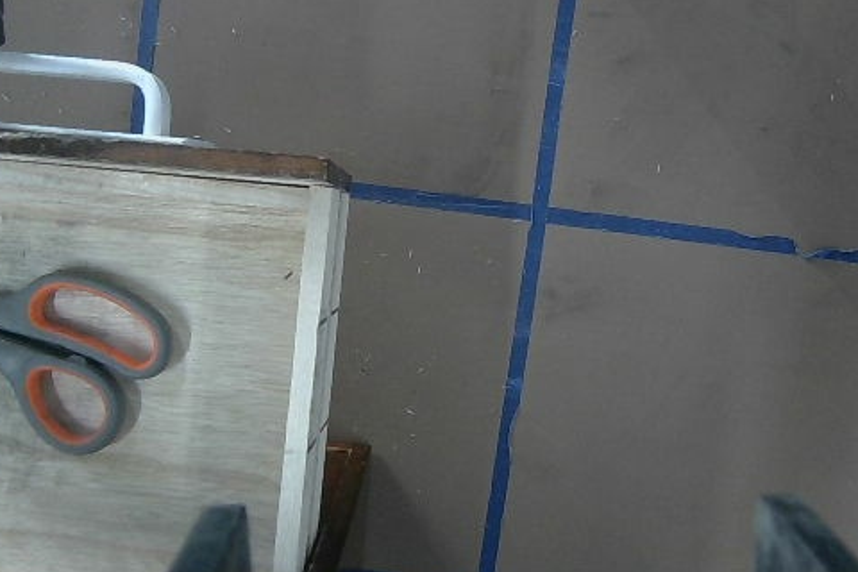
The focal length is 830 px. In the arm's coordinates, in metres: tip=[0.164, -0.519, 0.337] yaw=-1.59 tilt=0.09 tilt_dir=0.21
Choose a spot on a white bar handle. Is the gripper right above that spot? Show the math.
White bar handle: at (151, 84)
Going straight down, the gripper lands at: (471, 307)
Offset right in the picture ≈ -0.134 m
Offset up in the picture ≈ 0.114 m
Picture right, in the arm's axes = (cos(yaw), sin(yaw)) = (cos(-1.59), sin(-1.59)) = (-0.019, -1.000)
Picture up, in the arm's axes = (-sin(yaw), cos(yaw)) = (1.000, -0.019)
Move = offset right × picture right + offset up × picture up = -0.134 × (-0.019, -1.000) + 0.114 × (1.000, -0.019) = (0.117, 0.132) m
Goal = tip + move = (0.164, -0.519) + (0.117, 0.132) = (0.281, -0.387) m
Length of the move = √(0.117² + 0.132²) = 0.176 m
Lined up (within 0.02 m)? 0.176 ≥ 0.02, so no
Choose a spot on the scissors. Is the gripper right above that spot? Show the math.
Scissors: at (50, 360)
Going straight down, the gripper lands at: (471, 307)
Offset right in the picture ≈ -0.190 m
Offset up in the picture ≈ -0.005 m
Picture right, in the arm's axes = (cos(yaw), sin(yaw)) = (cos(-1.59), sin(-1.59)) = (-0.019, -1.000)
Picture up, in the arm's axes = (-sin(yaw), cos(yaw)) = (1.000, -0.019)
Move = offset right × picture right + offset up × picture up = -0.190 × (-0.019, -1.000) + (-0.005) × (1.000, -0.019) = (-0.001, 0.190) m
Goal = tip + move = (0.164, -0.519) + (-0.001, 0.190) = (0.163, -0.329) m
Length of the move = √((-0.001)² + 0.190²) = 0.190 m
Lined up (within 0.02 m)? 0.190 ≥ 0.02, so no
